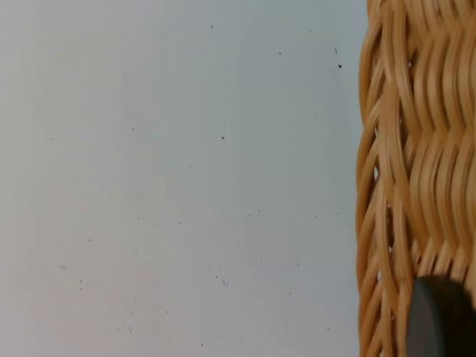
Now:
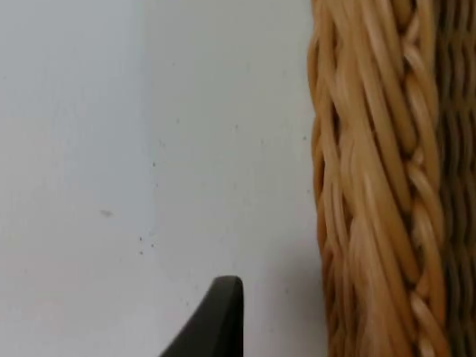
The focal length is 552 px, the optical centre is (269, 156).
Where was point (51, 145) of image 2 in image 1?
[37, 234]
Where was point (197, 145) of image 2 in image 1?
[117, 232]
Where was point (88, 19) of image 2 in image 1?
[59, 168]
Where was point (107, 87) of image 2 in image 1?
[68, 203]
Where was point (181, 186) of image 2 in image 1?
[107, 255]
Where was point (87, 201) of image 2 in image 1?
[54, 263]
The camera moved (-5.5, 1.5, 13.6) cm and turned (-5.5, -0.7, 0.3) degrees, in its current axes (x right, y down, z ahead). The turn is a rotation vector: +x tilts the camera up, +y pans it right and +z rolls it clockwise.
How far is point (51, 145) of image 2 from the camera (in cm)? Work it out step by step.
In image 1: (37, 234)
Lens distortion: small
Without the rotation = (37, 234) rotated by (5.5, 0.7, -0.3) degrees = (47, 181)
Shift in y = 181 - 145 = 36 px
Pixels from centre = 181 - 156 = 25 px
Depth = (focal length · move down - pixels from centre · move ahead) / shift = (552 · 1.5 - 25 · 13.6) / 36 = (828 - 340) / 36 = 488 / 36 = 13.6 cm
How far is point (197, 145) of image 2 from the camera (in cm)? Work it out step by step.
In image 1: (117, 232)
Lens distortion: small
Without the rotation = (117, 232) rotated by (5.5, 0.7, -0.3) degrees = (126, 179)
Shift in x = 126 - 197 = -71 px
Pixels from centre = 126 - 269 = -143 px
Depth = (focal length · move right - pixels from centre · move ahead) / shift = (552 · (-5.5) - (-143) · 13.6) / (-71) = (-3036 - (-1944.8)) / (-71) = -1091.2 / (-71) = 15.4 cm
